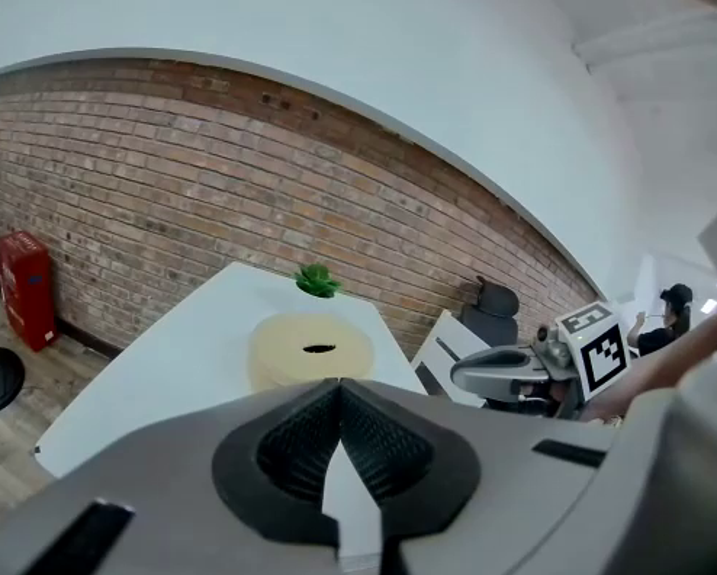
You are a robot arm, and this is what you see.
Tell me how far into the scene the spot at pixel (351, 273) sits, measured from the camera. A rough figure will do.
Approximately 0.92 m.
camera to the spot at pixel (424, 166) longer than camera to the spot at pixel (452, 420)?
Yes
Judge whether the spot at pixel (250, 188) lies more than 0.47 m away from the camera.
Yes
Depth to the spot at pixel (219, 267), please. A rough figure will do.
It's about 0.77 m away.
